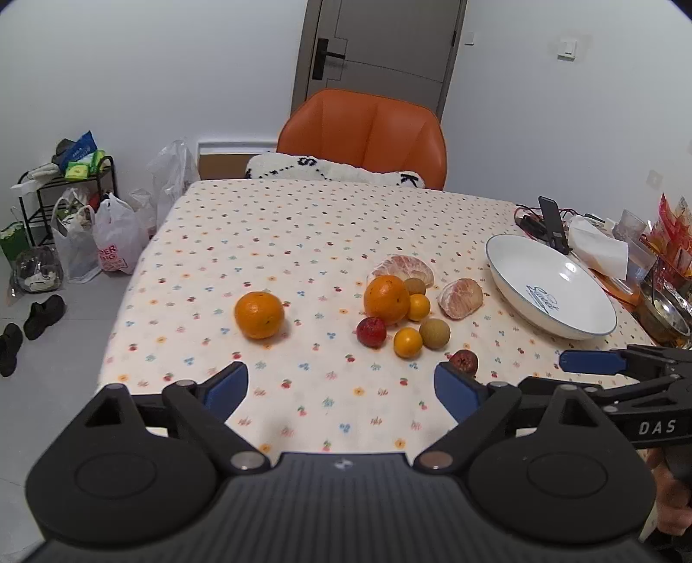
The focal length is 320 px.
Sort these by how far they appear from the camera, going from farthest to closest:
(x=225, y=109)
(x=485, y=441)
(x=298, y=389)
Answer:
(x=225, y=109) > (x=298, y=389) > (x=485, y=441)

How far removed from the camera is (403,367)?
25.2cm

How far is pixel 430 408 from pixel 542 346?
16.8 cm

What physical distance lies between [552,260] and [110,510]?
0.519 m

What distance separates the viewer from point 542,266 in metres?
0.408

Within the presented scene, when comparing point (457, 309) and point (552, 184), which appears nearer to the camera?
point (457, 309)

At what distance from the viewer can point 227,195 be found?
46.0 cm

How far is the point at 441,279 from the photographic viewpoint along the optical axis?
36.3cm

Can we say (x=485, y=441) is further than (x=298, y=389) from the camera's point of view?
No

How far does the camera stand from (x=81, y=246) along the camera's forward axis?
114.0 cm

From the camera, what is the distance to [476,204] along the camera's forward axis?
0.618m

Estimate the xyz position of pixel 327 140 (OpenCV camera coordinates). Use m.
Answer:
(-0.045, -0.428, 0.852)

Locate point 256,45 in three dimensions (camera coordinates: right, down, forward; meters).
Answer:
(-0.431, -1.216, 1.220)

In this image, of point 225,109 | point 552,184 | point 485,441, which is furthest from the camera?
point 225,109

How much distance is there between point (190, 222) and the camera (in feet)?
1.240

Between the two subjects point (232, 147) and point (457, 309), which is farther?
point (232, 147)

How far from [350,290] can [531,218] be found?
1.582ft

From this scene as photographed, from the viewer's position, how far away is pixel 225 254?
334 millimetres

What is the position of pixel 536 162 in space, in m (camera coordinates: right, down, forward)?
(0.798, -0.523, 1.076)

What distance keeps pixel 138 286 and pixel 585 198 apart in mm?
1271

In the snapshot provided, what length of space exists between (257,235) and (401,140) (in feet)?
2.081

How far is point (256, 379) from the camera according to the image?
220 millimetres

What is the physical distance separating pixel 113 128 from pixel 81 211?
526 mm
